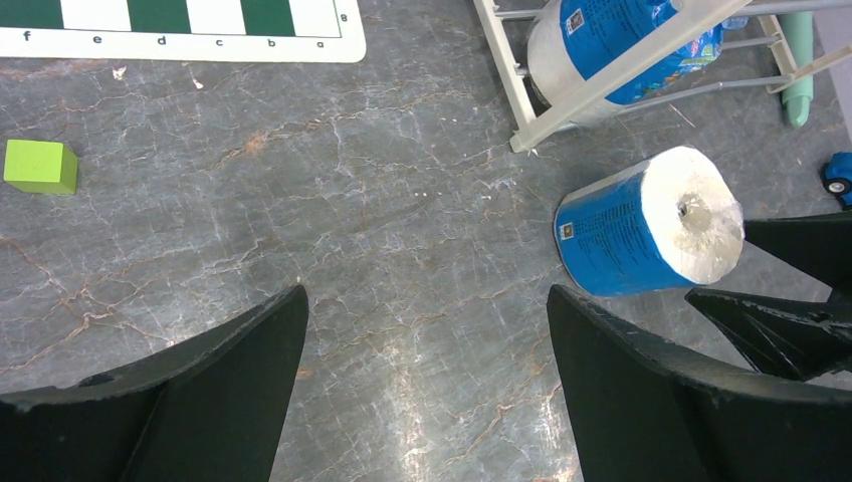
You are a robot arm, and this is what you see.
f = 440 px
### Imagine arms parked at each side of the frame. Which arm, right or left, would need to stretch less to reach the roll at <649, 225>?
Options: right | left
right

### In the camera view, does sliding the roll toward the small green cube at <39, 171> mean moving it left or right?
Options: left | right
left

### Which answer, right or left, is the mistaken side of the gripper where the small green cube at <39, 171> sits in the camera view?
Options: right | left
right

